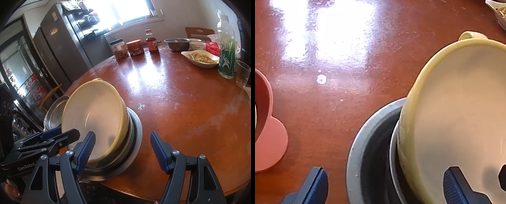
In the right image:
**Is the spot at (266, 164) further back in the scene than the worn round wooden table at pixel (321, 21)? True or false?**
false

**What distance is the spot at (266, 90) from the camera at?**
roughly 19.0 centimetres

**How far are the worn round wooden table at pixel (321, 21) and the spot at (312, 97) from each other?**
roughly 15.7 centimetres

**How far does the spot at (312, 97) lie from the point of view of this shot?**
roughly 23.3 centimetres

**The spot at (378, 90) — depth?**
roughly 25.4 centimetres

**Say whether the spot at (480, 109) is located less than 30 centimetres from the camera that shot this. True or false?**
true

